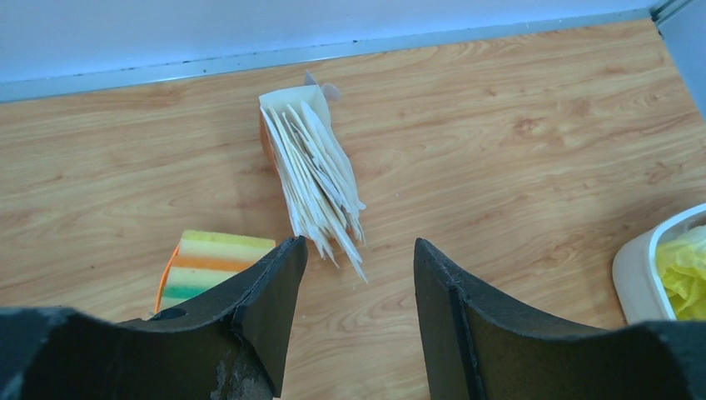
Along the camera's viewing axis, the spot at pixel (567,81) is 22 inches out.
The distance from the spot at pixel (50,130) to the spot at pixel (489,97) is 22 inches.
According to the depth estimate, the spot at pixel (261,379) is 3 inches from the camera.
